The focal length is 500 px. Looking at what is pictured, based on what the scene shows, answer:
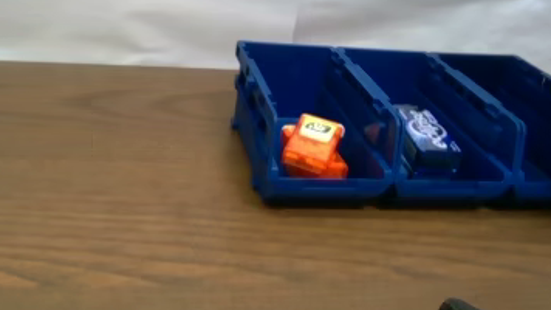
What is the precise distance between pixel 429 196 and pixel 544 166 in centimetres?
16.6

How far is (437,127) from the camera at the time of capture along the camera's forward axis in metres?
0.473

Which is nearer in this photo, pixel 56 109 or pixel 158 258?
pixel 158 258

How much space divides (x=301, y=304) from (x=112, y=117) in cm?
27.1

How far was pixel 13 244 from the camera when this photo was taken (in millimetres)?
320

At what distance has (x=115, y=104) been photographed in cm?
50.8

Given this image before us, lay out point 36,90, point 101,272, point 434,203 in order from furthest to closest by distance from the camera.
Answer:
1. point 36,90
2. point 434,203
3. point 101,272

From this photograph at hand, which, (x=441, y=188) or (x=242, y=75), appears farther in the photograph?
(x=242, y=75)

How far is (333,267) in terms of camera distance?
14.43 inches

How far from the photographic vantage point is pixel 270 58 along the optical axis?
49.9cm

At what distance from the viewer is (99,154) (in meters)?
0.428

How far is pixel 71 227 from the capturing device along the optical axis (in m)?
0.345

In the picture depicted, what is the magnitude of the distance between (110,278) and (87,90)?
0.278 meters

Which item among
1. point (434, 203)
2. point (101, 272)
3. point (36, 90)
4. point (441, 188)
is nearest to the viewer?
point (101, 272)

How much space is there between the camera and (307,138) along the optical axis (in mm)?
419

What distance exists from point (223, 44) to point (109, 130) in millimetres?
209

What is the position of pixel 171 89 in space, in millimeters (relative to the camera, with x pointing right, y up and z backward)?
(-120, 75, -563)

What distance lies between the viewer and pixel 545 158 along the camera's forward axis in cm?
52.8

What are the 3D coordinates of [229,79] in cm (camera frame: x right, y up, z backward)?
(-5.7, 9.1, -60.9)

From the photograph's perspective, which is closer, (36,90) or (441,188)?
(441,188)

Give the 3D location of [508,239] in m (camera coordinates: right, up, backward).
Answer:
(0.179, -0.066, -0.435)

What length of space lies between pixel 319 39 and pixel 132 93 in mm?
245

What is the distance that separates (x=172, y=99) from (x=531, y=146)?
36.1cm
